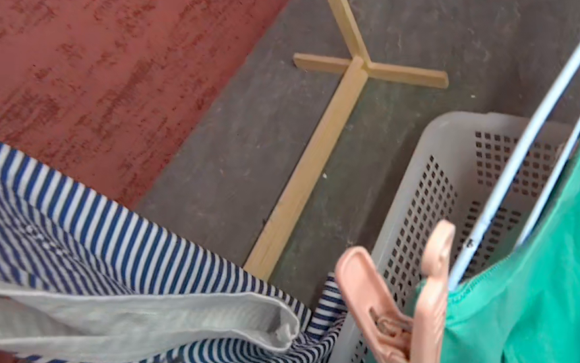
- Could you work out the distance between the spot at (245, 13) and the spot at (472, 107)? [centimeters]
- Around 45.2 cm, point to point.
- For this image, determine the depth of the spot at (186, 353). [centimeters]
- Looks like 26.8 cm.
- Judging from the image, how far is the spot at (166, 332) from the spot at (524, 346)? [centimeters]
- It's about 28.0 cm.
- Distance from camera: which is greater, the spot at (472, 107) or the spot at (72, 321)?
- The more distant is the spot at (472, 107).
